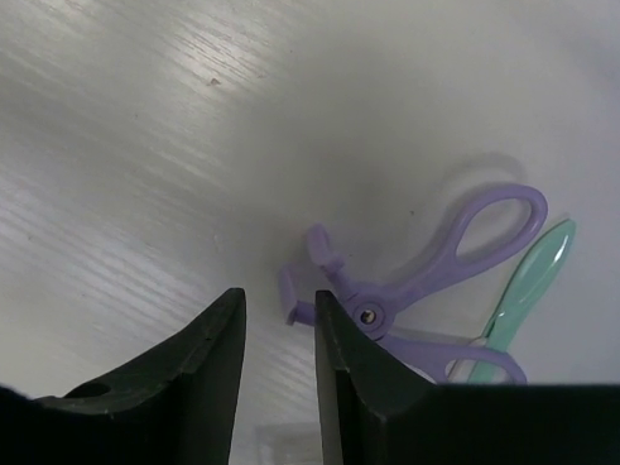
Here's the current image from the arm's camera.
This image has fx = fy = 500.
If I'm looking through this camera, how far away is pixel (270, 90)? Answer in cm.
about 15.7 centimetres
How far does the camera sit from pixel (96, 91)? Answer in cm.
about 15.3 centimetres
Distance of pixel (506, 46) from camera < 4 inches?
no
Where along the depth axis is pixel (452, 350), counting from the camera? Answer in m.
about 0.183 metres
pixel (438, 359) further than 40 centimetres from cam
no
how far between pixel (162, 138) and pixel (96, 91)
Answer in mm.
about 24 millimetres
